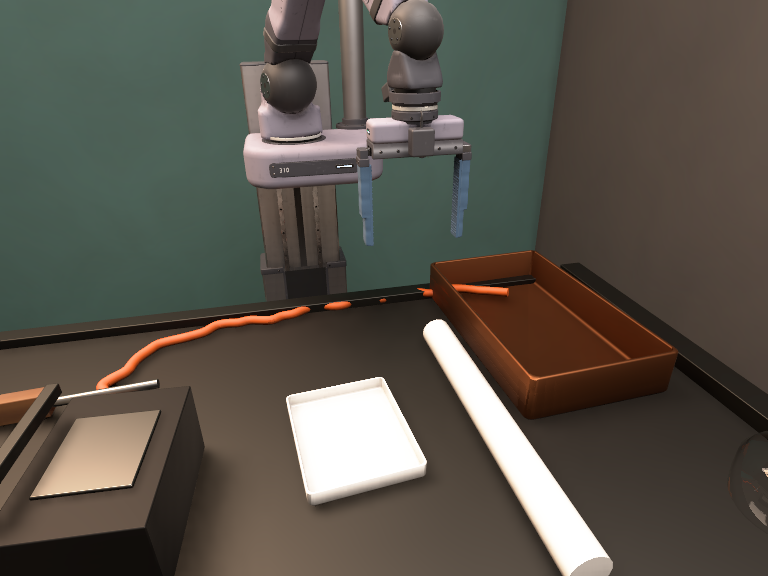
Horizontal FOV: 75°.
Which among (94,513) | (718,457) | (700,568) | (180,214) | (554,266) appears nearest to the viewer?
(94,513)

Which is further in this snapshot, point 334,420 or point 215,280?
point 215,280

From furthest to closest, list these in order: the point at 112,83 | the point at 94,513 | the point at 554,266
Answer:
the point at 112,83 → the point at 554,266 → the point at 94,513

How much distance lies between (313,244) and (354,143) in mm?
350

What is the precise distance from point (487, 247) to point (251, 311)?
1.518 m

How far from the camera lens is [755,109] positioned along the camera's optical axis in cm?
122.7

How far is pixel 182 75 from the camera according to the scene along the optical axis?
5.737 ft

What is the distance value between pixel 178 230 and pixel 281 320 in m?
1.169

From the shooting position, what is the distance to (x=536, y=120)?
82.85 inches

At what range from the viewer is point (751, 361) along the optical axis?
4.314ft

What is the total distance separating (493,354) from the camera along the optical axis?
83.0 centimetres

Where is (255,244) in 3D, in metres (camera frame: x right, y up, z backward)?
(-0.537, 0.182, -2.074)

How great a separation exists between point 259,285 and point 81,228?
702 mm

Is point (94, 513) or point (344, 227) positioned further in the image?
point (344, 227)

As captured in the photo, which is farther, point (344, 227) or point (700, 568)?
point (344, 227)

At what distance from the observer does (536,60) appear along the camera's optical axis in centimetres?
199.4

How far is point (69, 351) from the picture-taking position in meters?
0.943

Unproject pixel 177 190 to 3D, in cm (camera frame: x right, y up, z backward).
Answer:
(-79.6, 37.6, -191.3)

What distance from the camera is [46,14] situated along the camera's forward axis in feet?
5.223

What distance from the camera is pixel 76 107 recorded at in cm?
172.1

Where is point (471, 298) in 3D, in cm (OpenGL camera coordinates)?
(19.3, -2.3, -109.3)

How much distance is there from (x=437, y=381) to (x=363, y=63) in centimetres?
70.7

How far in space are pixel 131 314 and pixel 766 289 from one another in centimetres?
219.6
